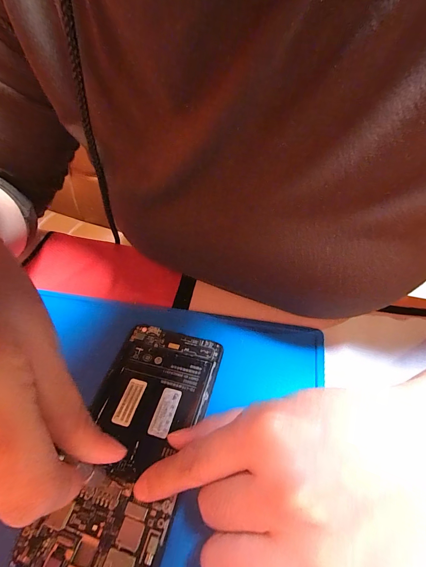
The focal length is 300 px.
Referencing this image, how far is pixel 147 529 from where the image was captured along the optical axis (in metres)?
0.143

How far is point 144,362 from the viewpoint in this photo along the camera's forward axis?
0.211 metres

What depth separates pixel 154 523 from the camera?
0.475 ft

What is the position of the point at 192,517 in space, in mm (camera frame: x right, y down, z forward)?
(-11, 123, 149)

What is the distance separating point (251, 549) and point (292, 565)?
0.053ft

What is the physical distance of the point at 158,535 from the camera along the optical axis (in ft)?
0.464

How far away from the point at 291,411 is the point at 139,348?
131 mm

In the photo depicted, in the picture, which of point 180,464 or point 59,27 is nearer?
point 180,464

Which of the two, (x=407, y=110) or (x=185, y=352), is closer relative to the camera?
(x=407, y=110)

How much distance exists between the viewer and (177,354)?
0.214 meters

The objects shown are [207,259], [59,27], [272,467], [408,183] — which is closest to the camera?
[272,467]

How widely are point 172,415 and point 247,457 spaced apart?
82 mm

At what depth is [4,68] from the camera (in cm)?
20.1

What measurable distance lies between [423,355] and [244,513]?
166mm

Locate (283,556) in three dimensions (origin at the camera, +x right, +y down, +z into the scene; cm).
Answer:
(2.5, 9.8, 10.3)

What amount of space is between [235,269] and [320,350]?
0.090 m

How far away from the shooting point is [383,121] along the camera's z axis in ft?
0.412

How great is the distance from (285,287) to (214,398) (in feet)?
0.322

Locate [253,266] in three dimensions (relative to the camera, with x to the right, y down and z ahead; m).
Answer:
(0.032, -0.013, 0.239)

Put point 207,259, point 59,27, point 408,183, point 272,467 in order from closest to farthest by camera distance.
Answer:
point 272,467 < point 408,183 < point 59,27 < point 207,259

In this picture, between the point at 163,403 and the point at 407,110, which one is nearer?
the point at 407,110

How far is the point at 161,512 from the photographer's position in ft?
0.485

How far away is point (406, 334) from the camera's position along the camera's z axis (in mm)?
224
